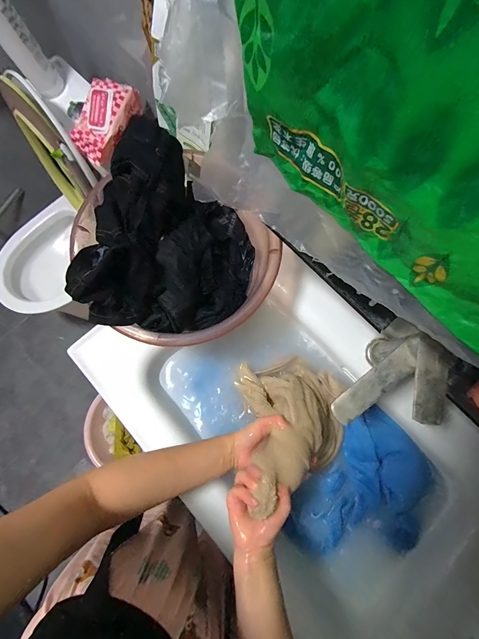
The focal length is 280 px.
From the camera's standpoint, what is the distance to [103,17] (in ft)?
2.908

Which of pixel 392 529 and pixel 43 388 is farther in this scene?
pixel 43 388

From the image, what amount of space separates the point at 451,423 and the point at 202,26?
65.6 cm

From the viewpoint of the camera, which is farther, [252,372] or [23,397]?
[23,397]

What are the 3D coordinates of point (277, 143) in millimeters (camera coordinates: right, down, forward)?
(33, -152, 245)

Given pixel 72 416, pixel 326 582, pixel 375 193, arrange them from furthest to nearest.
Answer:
pixel 72 416
pixel 326 582
pixel 375 193

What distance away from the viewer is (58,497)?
31.8cm

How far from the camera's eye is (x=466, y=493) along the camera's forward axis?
0.506 metres

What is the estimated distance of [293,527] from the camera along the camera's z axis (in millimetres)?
519

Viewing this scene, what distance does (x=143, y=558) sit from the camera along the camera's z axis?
17.82 inches

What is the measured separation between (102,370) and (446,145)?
576mm

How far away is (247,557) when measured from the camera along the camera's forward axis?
0.373 meters

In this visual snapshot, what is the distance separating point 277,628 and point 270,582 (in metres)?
0.040

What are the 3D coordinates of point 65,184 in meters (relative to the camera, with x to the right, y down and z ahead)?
(-0.604, -0.468, 0.985)

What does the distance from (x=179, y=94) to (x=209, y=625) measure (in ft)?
2.179

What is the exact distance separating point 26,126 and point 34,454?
1258 millimetres

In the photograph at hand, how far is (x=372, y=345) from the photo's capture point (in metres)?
0.536

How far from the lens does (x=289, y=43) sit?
0.543 ft

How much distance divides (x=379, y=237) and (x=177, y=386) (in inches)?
18.52

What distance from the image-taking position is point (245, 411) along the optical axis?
0.574 meters

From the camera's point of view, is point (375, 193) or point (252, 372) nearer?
point (375, 193)

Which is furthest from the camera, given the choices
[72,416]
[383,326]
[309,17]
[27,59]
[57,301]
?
[72,416]

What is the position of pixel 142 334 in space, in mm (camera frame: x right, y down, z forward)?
(-148, 23, 433)
